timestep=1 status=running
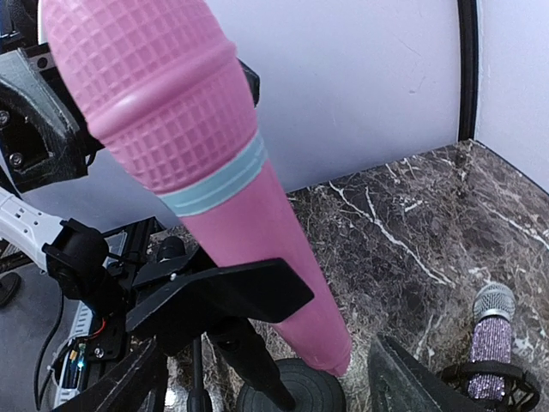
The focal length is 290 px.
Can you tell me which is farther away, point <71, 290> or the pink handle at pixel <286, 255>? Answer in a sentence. Between point <71, 290> and the pink handle at pixel <286, 255>, the one lying at greater depth is point <71, 290>.
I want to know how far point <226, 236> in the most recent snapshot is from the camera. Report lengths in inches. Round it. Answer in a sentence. Judging by eye, point <226, 236> in the most recent snapshot is 3 in from the camera.
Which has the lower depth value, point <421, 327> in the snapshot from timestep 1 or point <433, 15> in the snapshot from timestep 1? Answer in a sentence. Point <421, 327> in the snapshot from timestep 1 and point <433, 15> in the snapshot from timestep 1 differ in depth, and the closer of them is point <421, 327> in the snapshot from timestep 1.
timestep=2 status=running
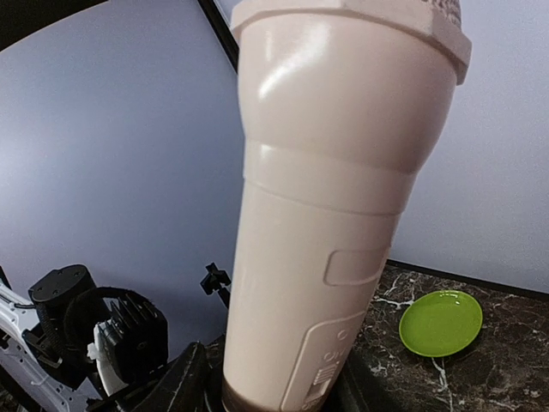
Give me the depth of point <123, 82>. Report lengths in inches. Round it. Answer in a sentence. The estimated depth of point <123, 82> from the camera is 24 in.
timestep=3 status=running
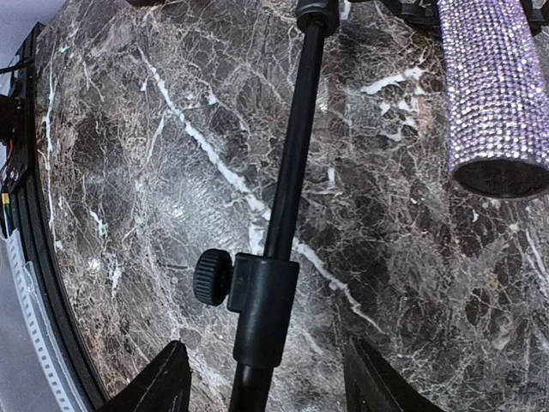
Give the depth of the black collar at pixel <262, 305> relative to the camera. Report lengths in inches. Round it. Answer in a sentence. In camera coordinates, the black collar at pixel <262, 305> has a depth of 4 in.
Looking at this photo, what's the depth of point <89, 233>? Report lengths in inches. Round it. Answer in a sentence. Measured from the camera, point <89, 233> is 9 in away.
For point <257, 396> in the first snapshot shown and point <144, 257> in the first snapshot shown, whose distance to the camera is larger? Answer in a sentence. Given point <257, 396> in the first snapshot shown and point <144, 257> in the first snapshot shown, the farther one from the lens is point <144, 257> in the first snapshot shown.
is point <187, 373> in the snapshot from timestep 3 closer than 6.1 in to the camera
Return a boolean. True
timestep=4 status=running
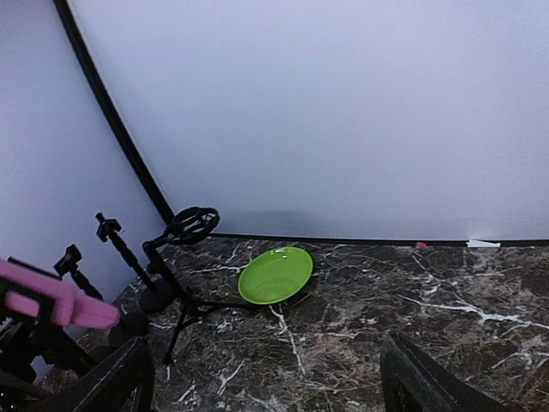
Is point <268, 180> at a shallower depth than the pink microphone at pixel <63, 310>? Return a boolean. False
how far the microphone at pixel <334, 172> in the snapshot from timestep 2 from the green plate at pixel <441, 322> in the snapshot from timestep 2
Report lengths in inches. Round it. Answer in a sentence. The green plate at pixel <441, 322> in the snapshot from timestep 2 lies at a distance from the microphone at pixel <334, 172> in the snapshot from timestep 2 of about 20 in.
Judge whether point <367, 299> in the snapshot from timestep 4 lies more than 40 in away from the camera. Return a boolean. False
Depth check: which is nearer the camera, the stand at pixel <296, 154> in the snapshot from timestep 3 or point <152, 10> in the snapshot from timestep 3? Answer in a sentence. When the stand at pixel <296, 154> in the snapshot from timestep 3 and point <152, 10> in the snapshot from timestep 3 are compared by distance to the camera, the closer is the stand at pixel <296, 154> in the snapshot from timestep 3.
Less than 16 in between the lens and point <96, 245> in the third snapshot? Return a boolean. True
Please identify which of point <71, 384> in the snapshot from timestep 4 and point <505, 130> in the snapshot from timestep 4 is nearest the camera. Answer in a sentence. When point <71, 384> in the snapshot from timestep 4 and point <505, 130> in the snapshot from timestep 4 are compared by distance to the camera, the closer is point <505, 130> in the snapshot from timestep 4.
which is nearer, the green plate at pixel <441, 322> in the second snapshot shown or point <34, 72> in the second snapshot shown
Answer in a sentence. Comparing the green plate at pixel <441, 322> in the second snapshot shown and point <34, 72> in the second snapshot shown, the smaller distance from the camera belongs to the green plate at pixel <441, 322> in the second snapshot shown.
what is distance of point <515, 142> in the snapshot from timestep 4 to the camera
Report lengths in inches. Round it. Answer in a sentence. Point <515, 142> in the snapshot from timestep 4 appears at a camera distance of 13 in.
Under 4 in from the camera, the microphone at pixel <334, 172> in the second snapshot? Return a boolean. True
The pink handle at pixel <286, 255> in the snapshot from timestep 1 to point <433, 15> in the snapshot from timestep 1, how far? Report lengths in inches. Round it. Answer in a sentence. The pink handle at pixel <286, 255> in the snapshot from timestep 1 and point <433, 15> in the snapshot from timestep 1 sit about 23 in from each other.
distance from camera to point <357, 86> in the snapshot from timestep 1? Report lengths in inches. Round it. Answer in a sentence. Point <357, 86> in the snapshot from timestep 1 appears at a camera distance of 19 in.
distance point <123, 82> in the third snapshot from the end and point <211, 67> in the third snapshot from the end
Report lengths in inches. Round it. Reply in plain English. Straight-line distance, point <123, 82> in the third snapshot from the end to point <211, 67> in the third snapshot from the end: 9 in.
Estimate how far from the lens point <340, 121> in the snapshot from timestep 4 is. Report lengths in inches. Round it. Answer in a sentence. The distance from the camera to point <340, 121> in the snapshot from timestep 4 is 19 in.
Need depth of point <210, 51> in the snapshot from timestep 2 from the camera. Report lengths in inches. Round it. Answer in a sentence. In camera coordinates, point <210, 51> in the snapshot from timestep 2 has a depth of 28 in.
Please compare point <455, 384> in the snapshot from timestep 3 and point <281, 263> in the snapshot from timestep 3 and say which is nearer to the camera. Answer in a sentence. Of point <455, 384> in the snapshot from timestep 3 and point <281, 263> in the snapshot from timestep 3, the shallower in depth is point <281, 263> in the snapshot from timestep 3.
